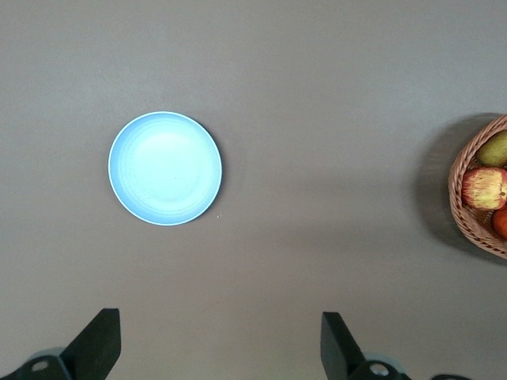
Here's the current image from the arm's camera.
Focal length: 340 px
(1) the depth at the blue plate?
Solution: 0.609 m.
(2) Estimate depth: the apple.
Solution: 0.534 m.
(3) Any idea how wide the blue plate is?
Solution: 0.199 m.
